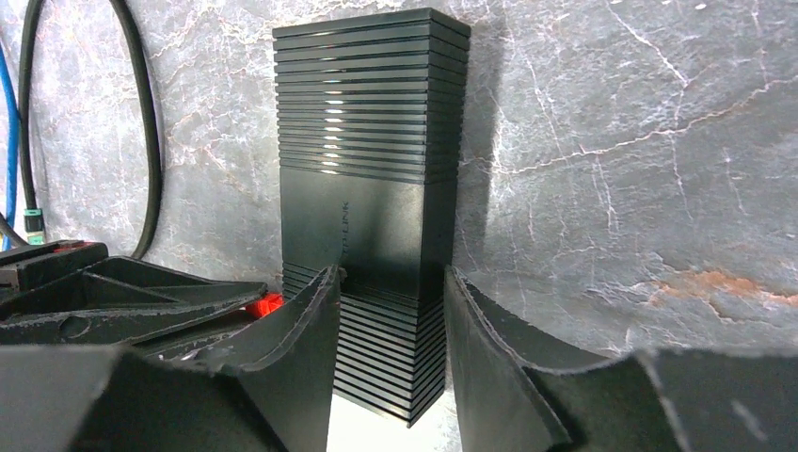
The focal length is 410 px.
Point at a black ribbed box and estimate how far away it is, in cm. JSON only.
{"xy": [370, 79], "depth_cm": 12.9}
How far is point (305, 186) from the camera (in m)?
0.15
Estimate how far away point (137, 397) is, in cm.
3.5
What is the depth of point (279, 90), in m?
0.15
